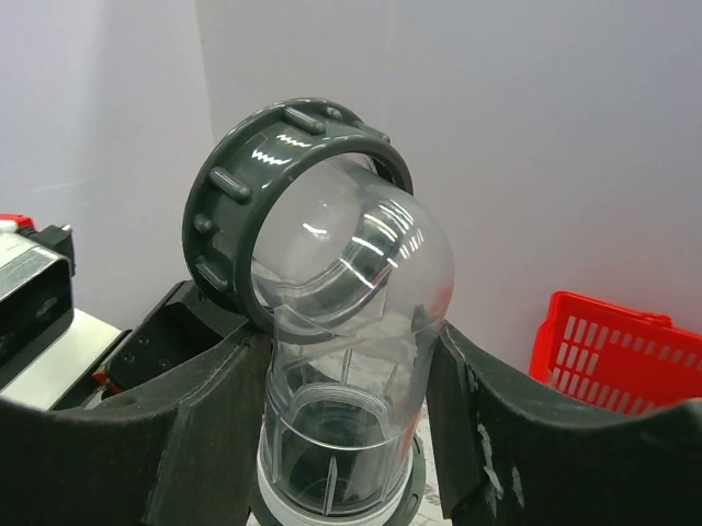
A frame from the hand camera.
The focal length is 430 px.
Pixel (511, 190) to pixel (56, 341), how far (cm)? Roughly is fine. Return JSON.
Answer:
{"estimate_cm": 63}
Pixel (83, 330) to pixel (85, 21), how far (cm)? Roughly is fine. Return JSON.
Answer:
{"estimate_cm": 66}
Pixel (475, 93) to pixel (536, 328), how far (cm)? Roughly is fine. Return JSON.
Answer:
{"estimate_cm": 40}
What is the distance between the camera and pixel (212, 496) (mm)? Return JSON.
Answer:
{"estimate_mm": 84}
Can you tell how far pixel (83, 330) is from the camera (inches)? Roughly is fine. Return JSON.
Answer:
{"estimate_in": 7}
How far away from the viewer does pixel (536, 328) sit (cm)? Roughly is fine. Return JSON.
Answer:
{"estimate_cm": 74}
